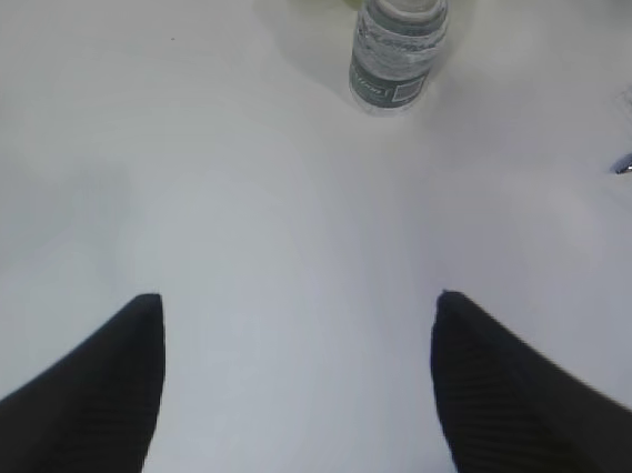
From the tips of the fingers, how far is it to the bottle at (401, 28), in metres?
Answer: 0.255 metres away.
